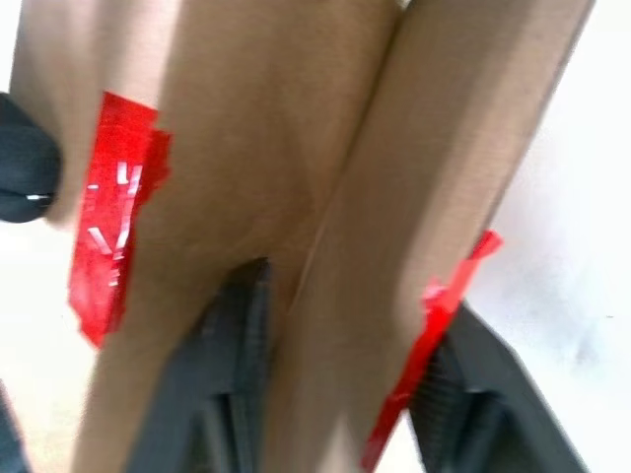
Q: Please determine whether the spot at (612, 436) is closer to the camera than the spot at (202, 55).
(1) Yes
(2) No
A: 2
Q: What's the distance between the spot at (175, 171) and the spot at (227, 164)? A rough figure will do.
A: 1 centimetre.
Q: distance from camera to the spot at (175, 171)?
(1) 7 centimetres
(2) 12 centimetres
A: 1
